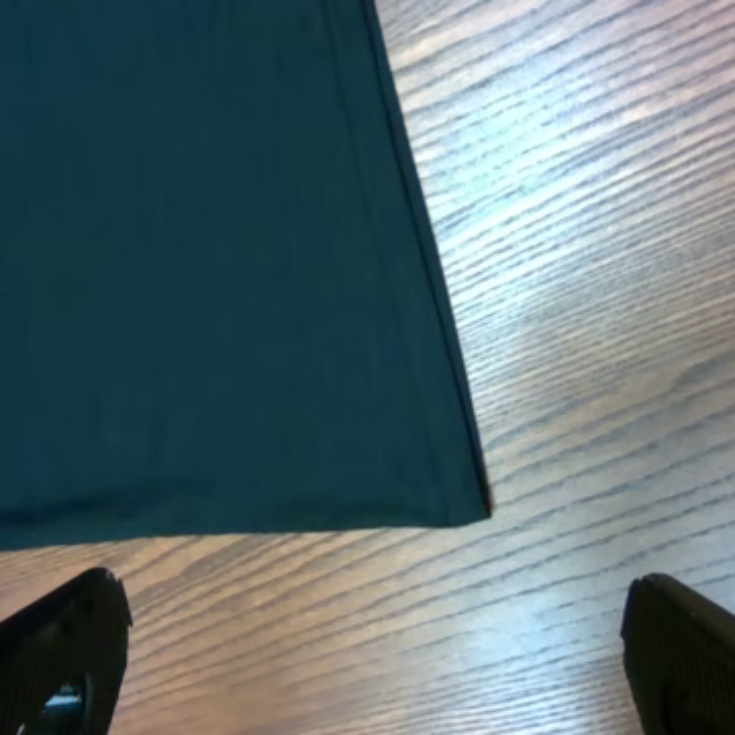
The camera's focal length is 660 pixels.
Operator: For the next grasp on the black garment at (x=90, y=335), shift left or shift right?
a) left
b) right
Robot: a
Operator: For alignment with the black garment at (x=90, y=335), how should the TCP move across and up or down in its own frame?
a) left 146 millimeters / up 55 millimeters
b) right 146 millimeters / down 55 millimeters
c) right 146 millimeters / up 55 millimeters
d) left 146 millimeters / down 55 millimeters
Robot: d
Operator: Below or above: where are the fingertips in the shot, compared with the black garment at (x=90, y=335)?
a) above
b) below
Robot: b
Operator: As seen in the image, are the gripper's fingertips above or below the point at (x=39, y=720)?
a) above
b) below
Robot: a
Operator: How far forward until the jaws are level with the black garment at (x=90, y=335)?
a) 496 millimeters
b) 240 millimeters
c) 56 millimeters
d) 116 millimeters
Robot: b
